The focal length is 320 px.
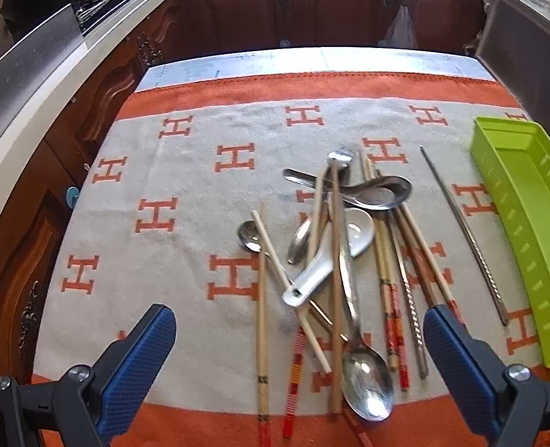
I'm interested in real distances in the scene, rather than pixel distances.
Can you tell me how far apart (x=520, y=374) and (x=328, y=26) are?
3.850 feet

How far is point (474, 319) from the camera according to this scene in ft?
0.754

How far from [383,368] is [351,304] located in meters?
0.060

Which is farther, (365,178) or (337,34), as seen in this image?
(337,34)

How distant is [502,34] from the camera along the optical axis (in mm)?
730

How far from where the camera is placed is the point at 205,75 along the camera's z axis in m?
0.493

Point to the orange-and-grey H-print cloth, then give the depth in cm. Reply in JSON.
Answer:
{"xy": [185, 177], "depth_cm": 35.4}

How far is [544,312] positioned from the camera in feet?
0.654

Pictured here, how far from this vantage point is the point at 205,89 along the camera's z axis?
0.456 metres

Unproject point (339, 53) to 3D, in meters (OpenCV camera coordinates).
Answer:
(0.111, -0.306, 0.504)

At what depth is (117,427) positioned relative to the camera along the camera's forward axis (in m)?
0.066

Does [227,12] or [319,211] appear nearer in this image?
[319,211]

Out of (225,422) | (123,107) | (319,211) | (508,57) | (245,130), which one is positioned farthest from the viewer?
(508,57)

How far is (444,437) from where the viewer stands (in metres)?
0.179

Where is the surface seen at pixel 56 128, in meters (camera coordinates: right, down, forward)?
(-0.346, -0.144, 0.395)

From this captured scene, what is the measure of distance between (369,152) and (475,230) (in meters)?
0.152

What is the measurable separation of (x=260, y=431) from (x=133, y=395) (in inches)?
6.40

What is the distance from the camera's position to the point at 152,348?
9.6 centimetres
